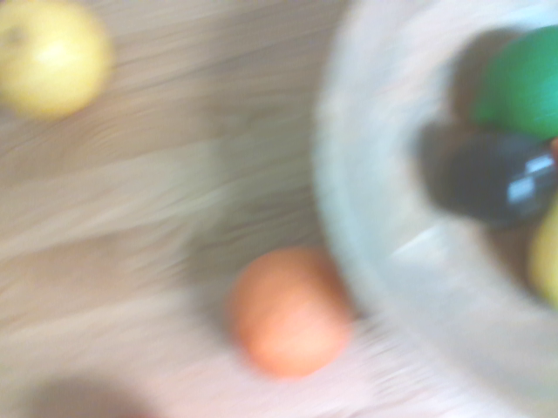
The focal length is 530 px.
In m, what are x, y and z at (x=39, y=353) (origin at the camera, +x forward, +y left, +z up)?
(0.357, 0.161, -0.101)

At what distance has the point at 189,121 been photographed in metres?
0.382

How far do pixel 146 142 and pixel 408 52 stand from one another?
19.0 centimetres

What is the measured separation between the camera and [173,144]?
0.381 m

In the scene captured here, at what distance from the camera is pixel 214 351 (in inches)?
13.89

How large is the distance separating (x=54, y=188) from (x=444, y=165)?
0.880ft

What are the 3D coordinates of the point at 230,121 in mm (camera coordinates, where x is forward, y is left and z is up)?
(379, 36, 59)

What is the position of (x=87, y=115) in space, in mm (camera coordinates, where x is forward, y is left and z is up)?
(388, 140, 65)

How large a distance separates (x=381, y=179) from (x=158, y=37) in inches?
7.73

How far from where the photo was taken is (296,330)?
29.3cm

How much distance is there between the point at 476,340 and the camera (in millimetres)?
307

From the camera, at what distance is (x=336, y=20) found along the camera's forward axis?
1.260 ft

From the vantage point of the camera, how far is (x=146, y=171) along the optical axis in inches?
14.90

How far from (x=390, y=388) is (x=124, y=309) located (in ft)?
0.602

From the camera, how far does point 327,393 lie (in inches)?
13.59

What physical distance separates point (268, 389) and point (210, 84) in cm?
21.6

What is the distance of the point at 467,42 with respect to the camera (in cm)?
34.7

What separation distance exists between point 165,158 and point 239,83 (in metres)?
0.076
